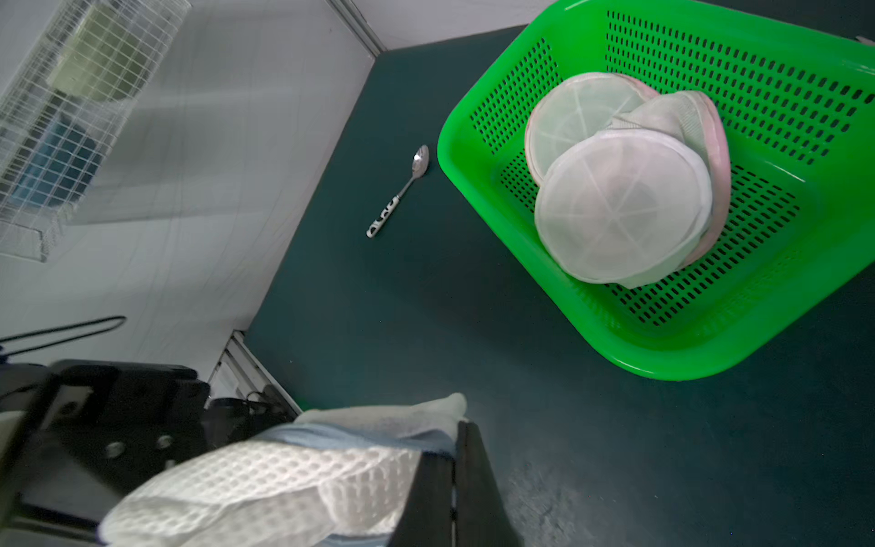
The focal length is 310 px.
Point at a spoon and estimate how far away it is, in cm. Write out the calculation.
Location: (420, 160)
Edges: (373, 236), (428, 149)
Span in pixels = √((428 - 373)² + (236 - 149)²) = 103 px
Actual span ≈ 17.4 cm
Distance = focal length · actual span / span in pixels = 310 · 17.4 / 103 = 52.4 cm
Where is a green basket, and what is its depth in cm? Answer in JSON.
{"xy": [788, 80], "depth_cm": 25.2}
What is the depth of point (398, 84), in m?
0.694
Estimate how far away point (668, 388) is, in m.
0.287
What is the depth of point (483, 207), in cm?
33.6
